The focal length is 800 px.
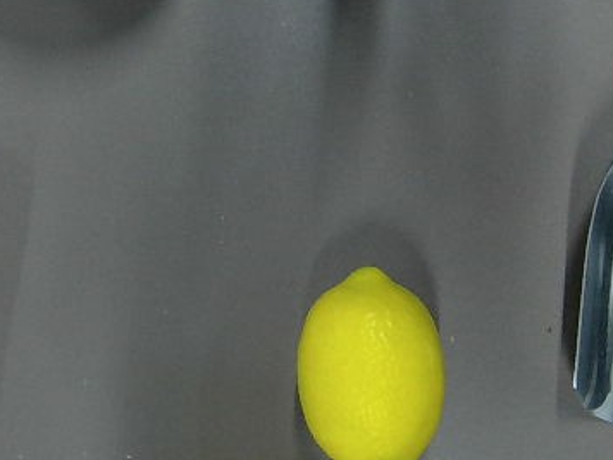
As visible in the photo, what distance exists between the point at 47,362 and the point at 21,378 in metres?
0.015

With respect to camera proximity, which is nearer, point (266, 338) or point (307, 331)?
point (307, 331)

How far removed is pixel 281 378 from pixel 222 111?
0.445 ft

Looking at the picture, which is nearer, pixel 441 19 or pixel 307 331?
pixel 307 331

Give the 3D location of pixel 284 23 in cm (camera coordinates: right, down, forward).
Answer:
(-1.1, -10.4, 39.8)

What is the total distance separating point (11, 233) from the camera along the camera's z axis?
1.311 feet

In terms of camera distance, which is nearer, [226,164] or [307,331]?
[307,331]

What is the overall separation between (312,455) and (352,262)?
0.312ft

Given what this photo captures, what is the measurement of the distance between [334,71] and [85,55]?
128mm

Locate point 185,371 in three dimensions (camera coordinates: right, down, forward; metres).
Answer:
(-0.060, 0.070, 0.393)

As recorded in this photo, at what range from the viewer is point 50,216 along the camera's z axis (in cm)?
39.9

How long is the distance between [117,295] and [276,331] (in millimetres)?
82

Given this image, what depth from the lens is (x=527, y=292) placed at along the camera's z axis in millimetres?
388

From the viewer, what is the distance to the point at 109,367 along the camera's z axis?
15.52 inches

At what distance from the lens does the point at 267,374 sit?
391 mm

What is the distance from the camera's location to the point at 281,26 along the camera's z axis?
0.398 metres

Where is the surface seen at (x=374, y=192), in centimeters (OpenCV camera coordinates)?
(3.3, -1.9, 39.2)

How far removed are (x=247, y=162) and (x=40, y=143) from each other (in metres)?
0.107

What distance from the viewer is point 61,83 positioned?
402 millimetres

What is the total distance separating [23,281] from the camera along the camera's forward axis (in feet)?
1.306

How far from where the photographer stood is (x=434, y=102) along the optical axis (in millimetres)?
393
